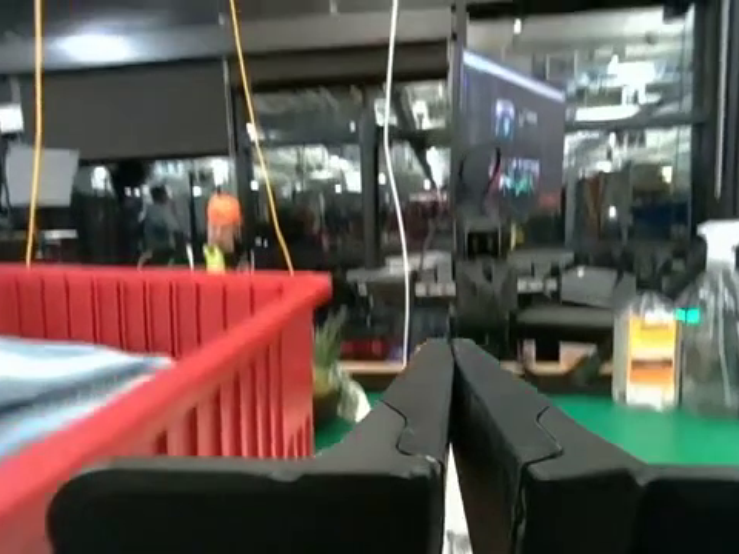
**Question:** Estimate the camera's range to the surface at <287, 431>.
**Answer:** The surface at <287, 431> sits about 410 mm away.

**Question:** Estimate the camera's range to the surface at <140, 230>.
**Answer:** The surface at <140, 230> sits about 3814 mm away.

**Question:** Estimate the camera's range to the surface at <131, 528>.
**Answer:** The surface at <131, 528> sits about 37 mm away.

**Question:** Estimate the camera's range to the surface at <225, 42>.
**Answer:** The surface at <225, 42> sits about 3594 mm away.

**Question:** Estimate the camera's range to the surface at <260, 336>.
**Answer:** The surface at <260, 336> sits about 314 mm away.

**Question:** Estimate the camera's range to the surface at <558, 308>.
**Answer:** The surface at <558, 308> sits about 1064 mm away.

